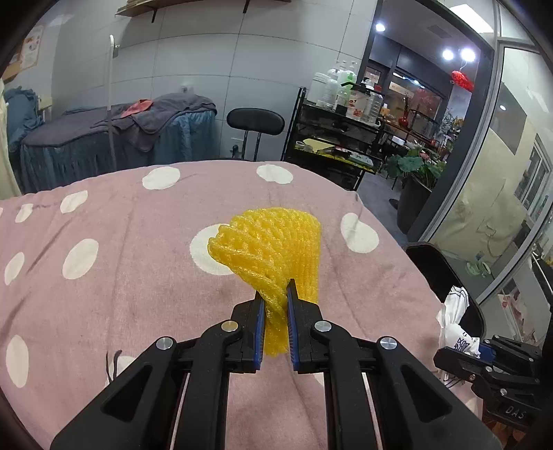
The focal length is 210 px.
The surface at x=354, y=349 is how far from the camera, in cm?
approx. 6.4 cm
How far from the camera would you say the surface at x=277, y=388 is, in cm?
approx. 14.5 cm
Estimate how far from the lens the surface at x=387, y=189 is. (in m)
approx. 2.914 m
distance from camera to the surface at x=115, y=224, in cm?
approx. 22.9 cm
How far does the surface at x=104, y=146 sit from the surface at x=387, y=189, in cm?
approx. 334.2 cm
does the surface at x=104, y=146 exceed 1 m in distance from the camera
no
